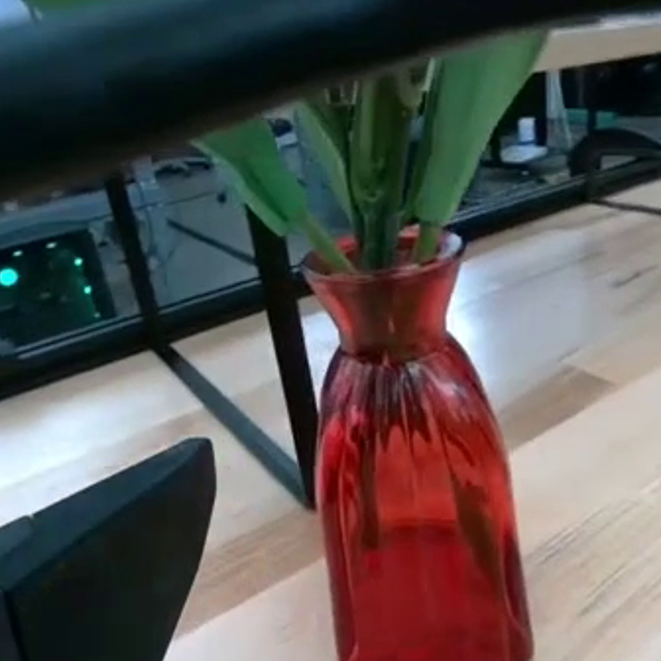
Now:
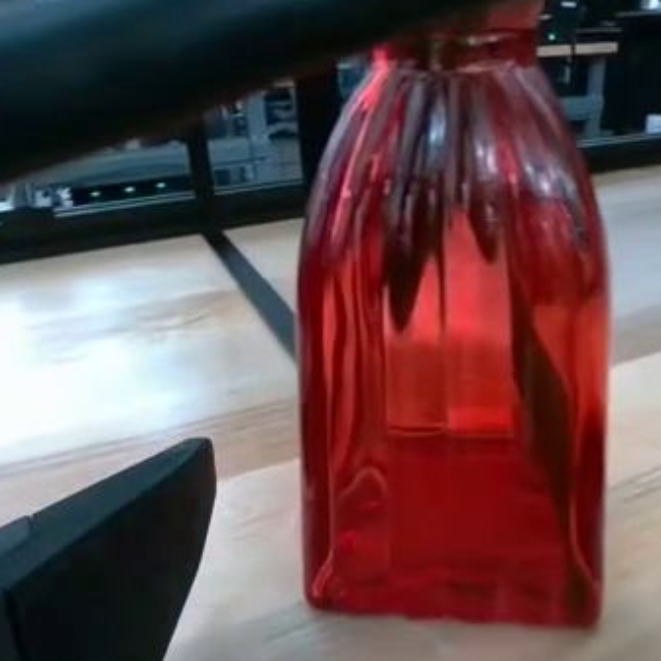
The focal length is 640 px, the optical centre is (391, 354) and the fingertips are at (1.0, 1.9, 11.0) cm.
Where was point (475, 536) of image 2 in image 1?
[446, 618]
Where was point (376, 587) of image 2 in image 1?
out of view
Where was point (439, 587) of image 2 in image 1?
[428, 652]
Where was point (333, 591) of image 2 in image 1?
out of view
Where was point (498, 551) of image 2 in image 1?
[462, 625]
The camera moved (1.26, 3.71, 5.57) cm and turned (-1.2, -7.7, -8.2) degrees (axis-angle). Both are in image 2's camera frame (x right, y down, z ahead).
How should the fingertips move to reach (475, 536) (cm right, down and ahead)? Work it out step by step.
In image 1: (446, 618)
Lens distortion: small
Without the rotation = (446, 618) rotated by (1.2, 7.7, 8.2) degrees = (495, 618)
Parallax in y = 618 − 536 = 82 px
Pixels from centre = 618 − 354 = 264 px
Depth = (focal length × move down − pixels from centre × move ahead) ÷ parallax = (640 × 3.71 − 264 × 5.57) ÷ 82 = (2374.4 − 1470.48) ÷ 82 = 903.92 ÷ 82 = 11.0 cm
Right of the camera = (x − centre x) × depth ÷ focal length = (475 − 391) × 11.0 ÷ 640 = 1.4 cm
Down from the camera = (y − centre y) × depth ÷ focal length = (536 − 354) × 11.0 ÷ 640 = 3.1 cm
Offset = (right, down, depth) − fingertips = (1.4, 3.1, 11.0) − (1.0, 1.9, 11.0) = (0.4, 1.2, 0.0) cm
If I closed now, would that point be between the fingertips? maybe
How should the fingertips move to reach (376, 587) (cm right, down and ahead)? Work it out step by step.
In image 1: out of view, so can't triangulate
Estimated depth ≈ 11.0 cm
Right of the camera = (x − centre x) × depth ÷ focal length = (376 − 391) × 11.0 ÷ 640 = -0.3 cm
Down from the camera = (y − centre y) × depth ÷ focal length = (587 − 354) × 11.0 ÷ 640 = 4.0 cm
Offset = (right, down, depth) − fingertips = (-0.3, 4.0, 11.0) − (1.0, 1.9, 11.0) = (-1.3, 2.1, 0.0) cm
If I closed now, would that point be between the fingertips? no
